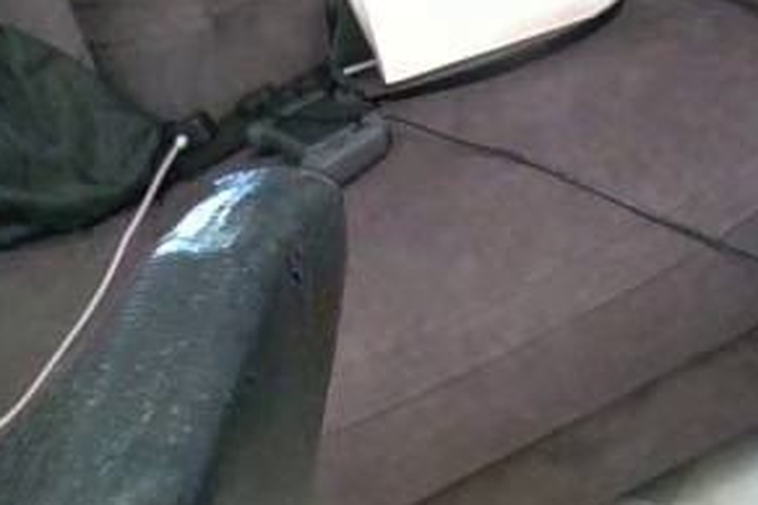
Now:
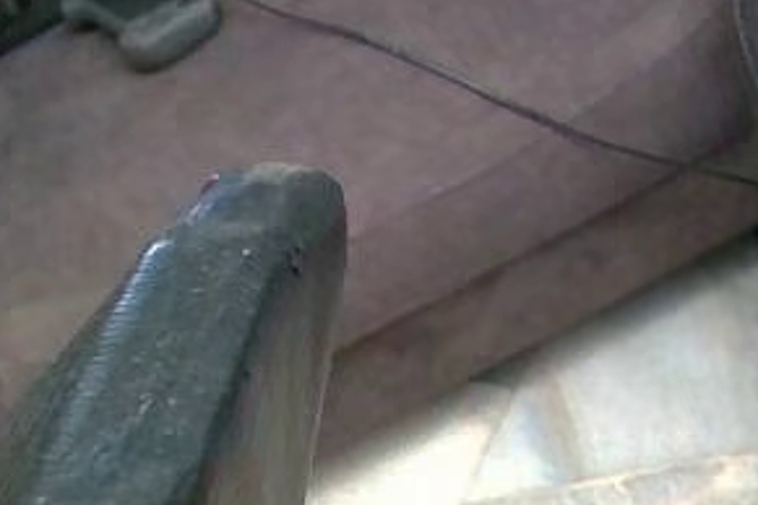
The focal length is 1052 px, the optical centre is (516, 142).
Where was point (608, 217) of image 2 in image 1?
out of view
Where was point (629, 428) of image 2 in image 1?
out of view
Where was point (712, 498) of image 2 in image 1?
out of view
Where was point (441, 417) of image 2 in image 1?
out of view
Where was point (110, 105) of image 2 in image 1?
hidden
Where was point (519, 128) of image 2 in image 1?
[672, 244]
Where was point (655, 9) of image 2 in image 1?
out of view
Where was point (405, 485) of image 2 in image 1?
out of view
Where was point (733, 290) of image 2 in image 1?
out of view
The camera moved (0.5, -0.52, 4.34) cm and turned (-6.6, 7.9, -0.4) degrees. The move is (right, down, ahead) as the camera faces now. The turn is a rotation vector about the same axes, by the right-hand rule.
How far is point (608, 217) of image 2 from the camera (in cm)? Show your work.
Same point in image 1: out of view, so can't triangulate
Depth: about 99.1 cm
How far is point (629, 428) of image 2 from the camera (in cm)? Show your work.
Same point in image 1: out of view, so can't triangulate
Depth: about 104.5 cm
